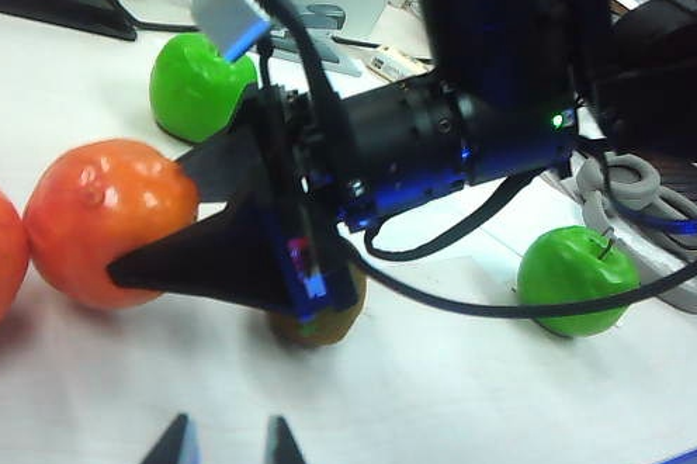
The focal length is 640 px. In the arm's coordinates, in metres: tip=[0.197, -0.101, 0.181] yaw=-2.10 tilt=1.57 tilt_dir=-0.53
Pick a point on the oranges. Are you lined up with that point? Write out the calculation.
Oranges: at (106, 218)
Spot straight below the gripper: below the picture
Gap right in the picture ~ -0.038 m
Gap up in the picture ~ 0.152 m
Picture right, in the arm's axes = (cos(yaw), sin(yaw)) = (cos(-2.10), sin(-2.10)) = (-0.505, -0.863)
Picture up, in the arm's axes = (-sin(yaw), cos(yaw)) = (0.863, -0.505)
Move = gap right * picture right + gap up * picture up = -0.038 * (-0.505, -0.863) + 0.152 * (0.863, -0.505) = (0.150, -0.044) m
Target = tip + move = (0.197, -0.101) + (0.150, -0.044) = (0.347, -0.145) m
Length of the move = sqrt(0.150**2 + (-0.044)**2) = 0.156 m
Lined up (within 0.02 m)? 0.156 >= 0.02, so no
